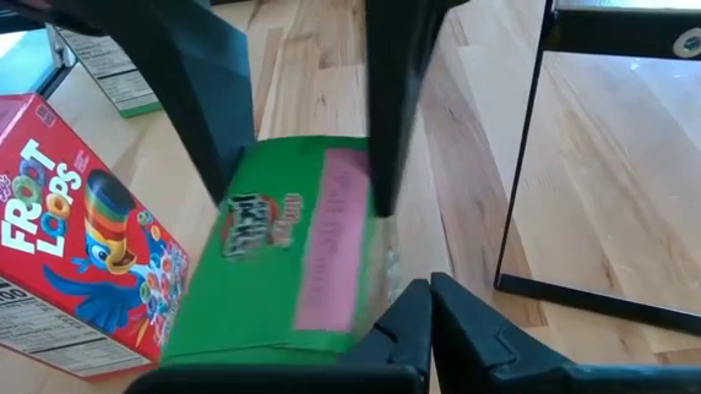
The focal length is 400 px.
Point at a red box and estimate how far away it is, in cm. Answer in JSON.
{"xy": [88, 261], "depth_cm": 16.6}
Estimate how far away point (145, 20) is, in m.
0.100
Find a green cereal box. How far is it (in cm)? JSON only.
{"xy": [288, 295], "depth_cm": 8.7}
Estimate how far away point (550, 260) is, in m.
0.223
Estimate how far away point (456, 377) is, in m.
0.076
